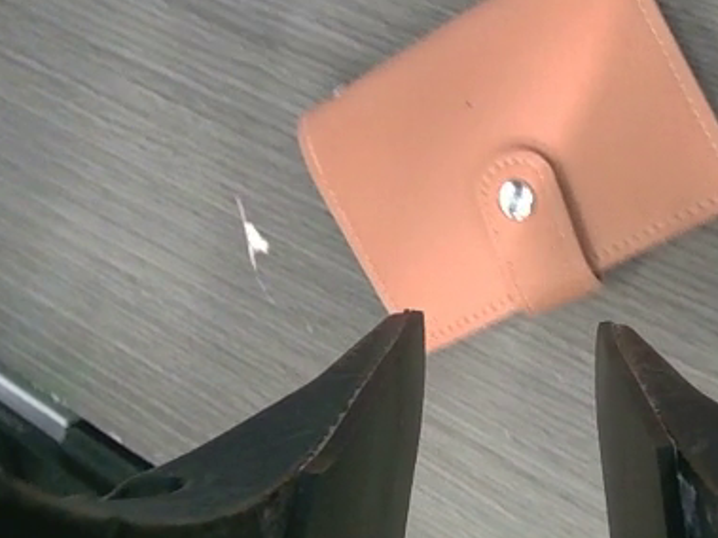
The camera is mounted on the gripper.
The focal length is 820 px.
How far away from the viewer does the point at (476, 525) sit, in cm? A rough figure will do. Just the number.
=> 25
Out of the point at (684, 160) and the point at (482, 353), which is closer in?
=> point at (684, 160)
What's the range from the camera to the point at (254, 364), in cm? A rough figure will do. Just the number.
=> 29
How far is the point at (364, 501) away from the point at (482, 353), in cm? A rough figure will do. Just the number.
=> 15
